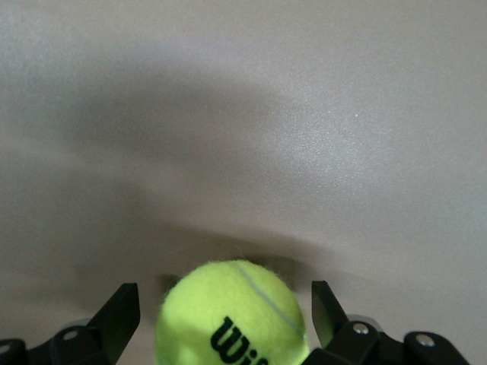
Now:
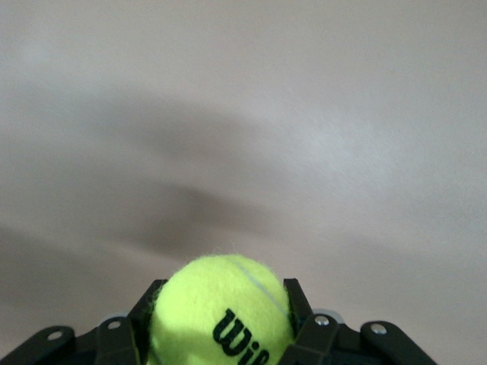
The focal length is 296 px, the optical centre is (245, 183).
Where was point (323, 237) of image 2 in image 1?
[273, 228]
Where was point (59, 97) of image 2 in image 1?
out of view
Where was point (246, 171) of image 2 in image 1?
[134, 96]
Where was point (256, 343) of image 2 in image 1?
moved
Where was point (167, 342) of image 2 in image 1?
moved
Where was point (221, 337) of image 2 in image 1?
moved
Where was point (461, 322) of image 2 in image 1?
out of view
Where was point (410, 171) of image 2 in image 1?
[430, 118]
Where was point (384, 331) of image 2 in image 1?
on the gripper
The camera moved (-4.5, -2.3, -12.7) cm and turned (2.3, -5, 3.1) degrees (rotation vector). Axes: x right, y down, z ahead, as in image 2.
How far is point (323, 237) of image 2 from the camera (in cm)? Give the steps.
Match in image 1: (273, 228)
Lens distortion: small
Corrected for the turn = (273, 228) rotated by (-2.3, 5, -3.1) degrees = (302, 239)
Shift in x = 302 - 323 = -21 px
Pixels from centre = 302 - 245 = 57 px
Depth = (focal length · move right - pixels from centre · move ahead) / shift = (296 · (-4.5) - 57 · (-12.7)) / (-21) = (-1332 - (-723.9)) / (-21) = -608.1 / (-21) = 29.0 cm
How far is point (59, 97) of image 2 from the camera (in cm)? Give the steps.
Match in image 1: out of view, so can't triangulate
Depth by eye ≈ 26.9 cm
